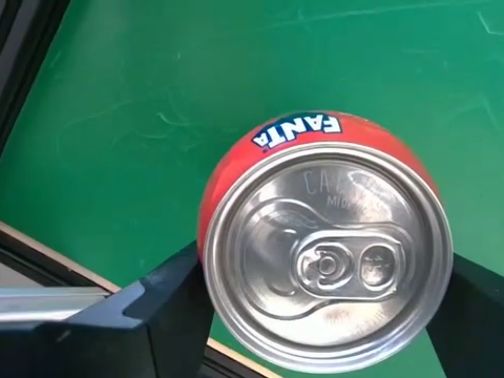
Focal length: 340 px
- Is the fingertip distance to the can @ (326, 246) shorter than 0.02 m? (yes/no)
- no
